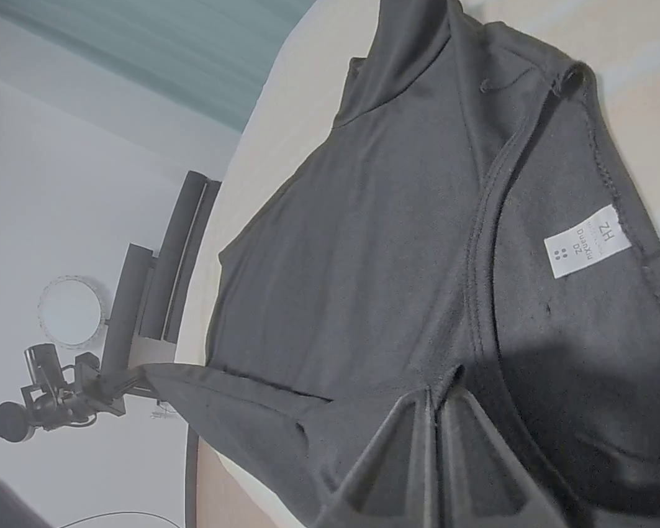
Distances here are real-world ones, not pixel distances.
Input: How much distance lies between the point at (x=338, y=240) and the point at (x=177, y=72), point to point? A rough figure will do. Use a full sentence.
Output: The 3D distance between the point at (x=338, y=240) and the point at (x=177, y=72) comes to 247 centimetres.
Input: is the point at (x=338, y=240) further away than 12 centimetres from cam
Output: Yes
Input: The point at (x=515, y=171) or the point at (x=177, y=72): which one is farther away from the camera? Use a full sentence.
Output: Of the point at (x=515, y=171) and the point at (x=177, y=72), the more remote from the camera is the point at (x=177, y=72).
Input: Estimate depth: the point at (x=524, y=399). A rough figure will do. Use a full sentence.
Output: The distance between the camera and the point at (x=524, y=399) comes out to 10 centimetres.
